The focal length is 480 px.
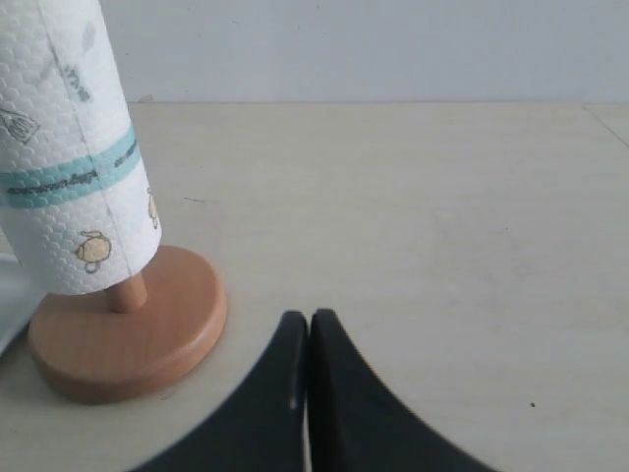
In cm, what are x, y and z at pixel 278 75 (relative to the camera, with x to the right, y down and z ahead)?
(-4.5, -18.4, 63.9)

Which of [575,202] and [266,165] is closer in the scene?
[575,202]

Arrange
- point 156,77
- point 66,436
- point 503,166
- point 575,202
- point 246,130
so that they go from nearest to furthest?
point 66,436, point 575,202, point 503,166, point 246,130, point 156,77

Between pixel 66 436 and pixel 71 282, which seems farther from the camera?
pixel 66 436

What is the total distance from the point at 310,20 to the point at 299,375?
0.576 m

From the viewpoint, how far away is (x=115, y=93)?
0.223 m

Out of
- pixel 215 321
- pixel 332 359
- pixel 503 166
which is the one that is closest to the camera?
pixel 332 359

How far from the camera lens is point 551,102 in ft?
2.137

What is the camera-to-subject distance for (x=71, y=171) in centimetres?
21.6

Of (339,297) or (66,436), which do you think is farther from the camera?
(339,297)

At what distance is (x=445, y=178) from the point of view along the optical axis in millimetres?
500

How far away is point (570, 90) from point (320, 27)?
33.8cm

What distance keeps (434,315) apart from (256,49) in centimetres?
42.4

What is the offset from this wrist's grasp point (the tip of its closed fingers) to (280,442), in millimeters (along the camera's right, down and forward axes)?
(-4, -2, -55)

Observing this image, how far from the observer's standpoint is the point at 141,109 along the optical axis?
0.651m

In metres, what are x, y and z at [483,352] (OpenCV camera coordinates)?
(0.112, 0.091, 0.322)

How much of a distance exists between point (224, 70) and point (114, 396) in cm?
45.8

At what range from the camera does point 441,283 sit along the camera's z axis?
374 millimetres

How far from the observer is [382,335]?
1.094ft

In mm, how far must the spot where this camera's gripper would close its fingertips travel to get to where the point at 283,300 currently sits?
245

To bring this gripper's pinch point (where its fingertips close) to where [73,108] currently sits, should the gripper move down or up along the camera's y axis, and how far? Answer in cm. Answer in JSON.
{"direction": "up", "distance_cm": 7.6}

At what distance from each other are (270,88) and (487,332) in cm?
44.1

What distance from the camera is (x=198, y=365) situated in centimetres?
31.7

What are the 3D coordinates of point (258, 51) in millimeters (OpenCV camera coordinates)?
(-69, -209, 622)

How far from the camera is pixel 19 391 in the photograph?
0.302m

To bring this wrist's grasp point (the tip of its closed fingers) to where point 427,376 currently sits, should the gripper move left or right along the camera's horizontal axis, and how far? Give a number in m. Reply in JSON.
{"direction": "right", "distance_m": 0.073}

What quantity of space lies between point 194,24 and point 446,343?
0.486 meters
